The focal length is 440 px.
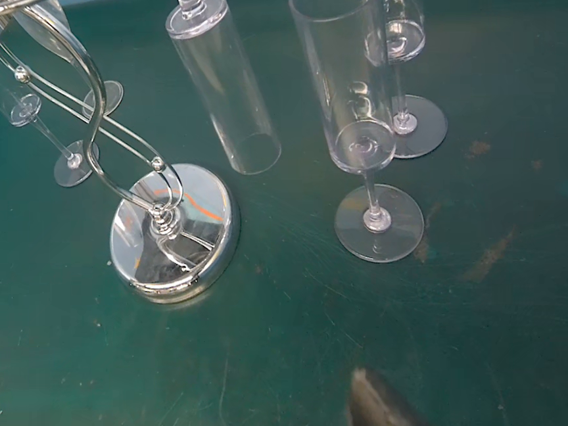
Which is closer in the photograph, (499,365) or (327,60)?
(327,60)

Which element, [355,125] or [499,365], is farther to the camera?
[499,365]

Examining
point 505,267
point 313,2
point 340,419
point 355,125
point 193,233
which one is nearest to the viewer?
point 313,2

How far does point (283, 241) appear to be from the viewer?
1.461 feet

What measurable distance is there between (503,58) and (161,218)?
1.188 feet

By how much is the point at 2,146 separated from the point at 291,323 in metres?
0.51

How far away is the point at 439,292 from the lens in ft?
1.32

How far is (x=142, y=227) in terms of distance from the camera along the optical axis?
0.46 metres

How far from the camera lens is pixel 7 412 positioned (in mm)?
418

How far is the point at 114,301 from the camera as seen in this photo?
44.9cm

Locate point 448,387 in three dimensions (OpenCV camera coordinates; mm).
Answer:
(106, 110, 375)

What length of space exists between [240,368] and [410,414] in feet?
1.06

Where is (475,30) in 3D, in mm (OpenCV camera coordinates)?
(190, -180, 509)

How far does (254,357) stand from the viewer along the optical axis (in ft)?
1.32

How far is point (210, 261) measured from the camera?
43.1 centimetres

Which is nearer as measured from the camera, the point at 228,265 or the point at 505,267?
the point at 505,267

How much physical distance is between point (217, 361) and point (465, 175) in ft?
0.86

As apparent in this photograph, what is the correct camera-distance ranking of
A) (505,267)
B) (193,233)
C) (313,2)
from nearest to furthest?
(313,2) → (505,267) → (193,233)

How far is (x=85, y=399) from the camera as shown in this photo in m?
0.41

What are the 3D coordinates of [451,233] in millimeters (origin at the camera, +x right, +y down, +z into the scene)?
(128, 11, 423)

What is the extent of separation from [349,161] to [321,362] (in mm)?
158

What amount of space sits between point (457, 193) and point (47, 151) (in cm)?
50.3

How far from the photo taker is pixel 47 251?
0.49 meters
